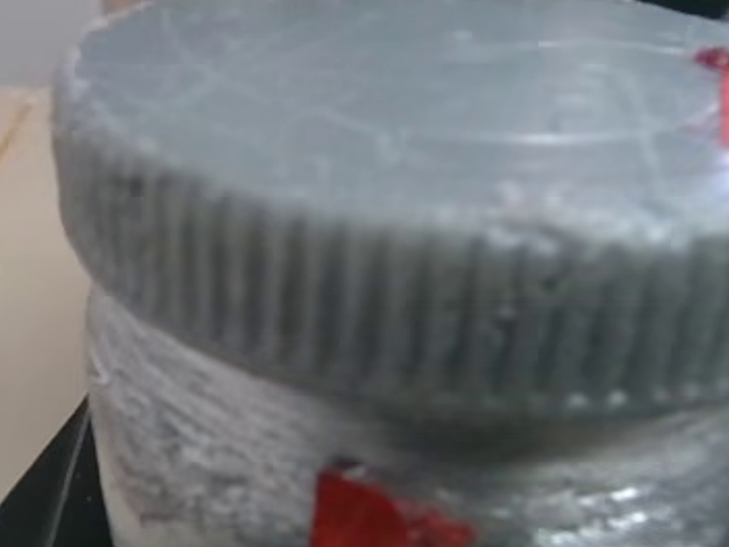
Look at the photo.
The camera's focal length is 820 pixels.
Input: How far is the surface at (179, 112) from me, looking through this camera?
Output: 6.1 centimeters
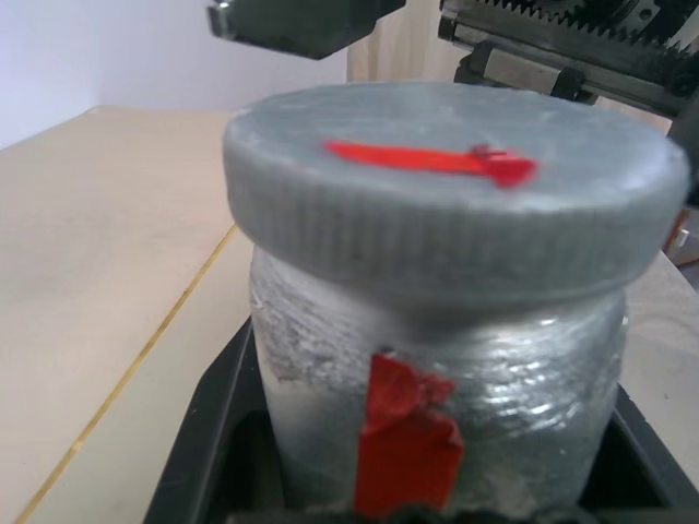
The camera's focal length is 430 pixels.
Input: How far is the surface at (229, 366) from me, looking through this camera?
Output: 6.9 centimeters
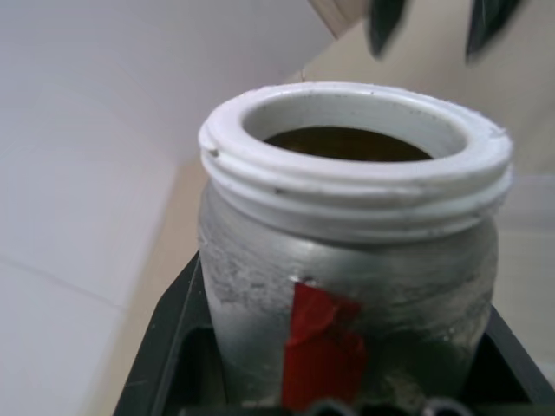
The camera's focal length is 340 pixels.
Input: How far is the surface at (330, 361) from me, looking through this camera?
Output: 5.8 centimeters
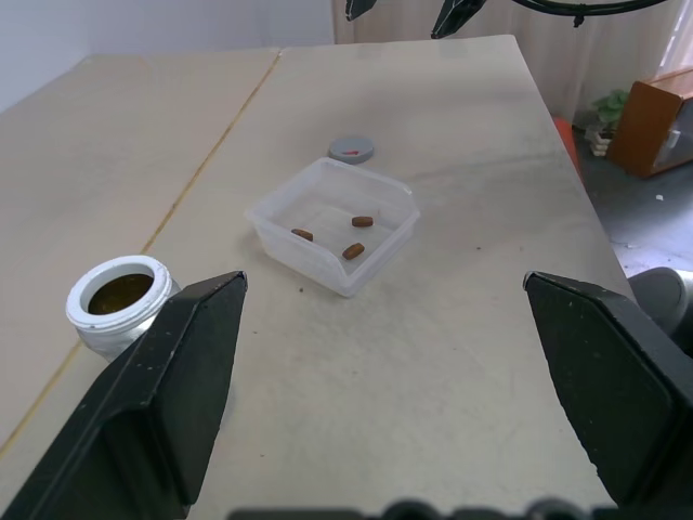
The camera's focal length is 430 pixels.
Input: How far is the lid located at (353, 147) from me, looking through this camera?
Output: 46.3 centimeters
